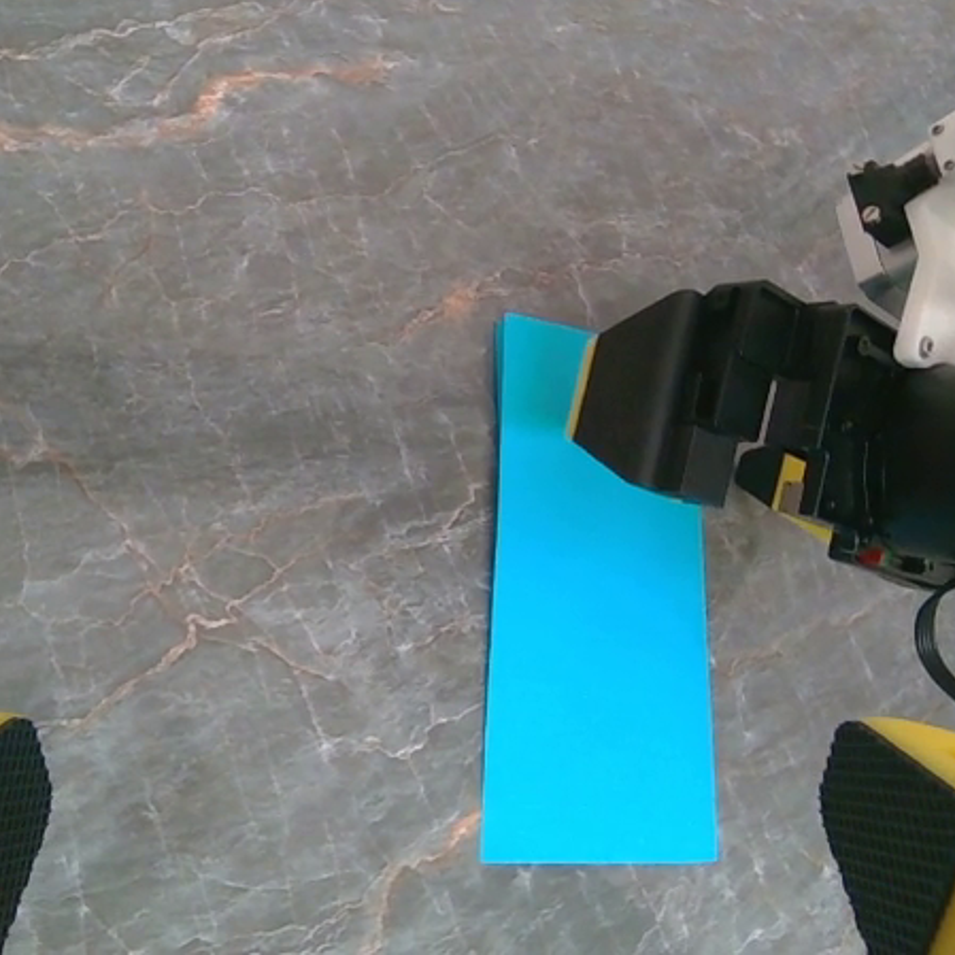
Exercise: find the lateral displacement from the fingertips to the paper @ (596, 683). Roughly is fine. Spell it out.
Right: fifty-seven millimetres.
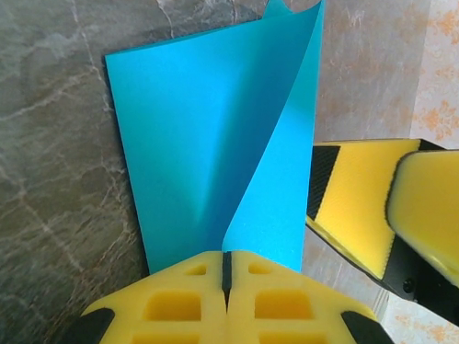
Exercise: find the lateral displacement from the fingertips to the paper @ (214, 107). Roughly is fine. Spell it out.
Left: three millimetres.
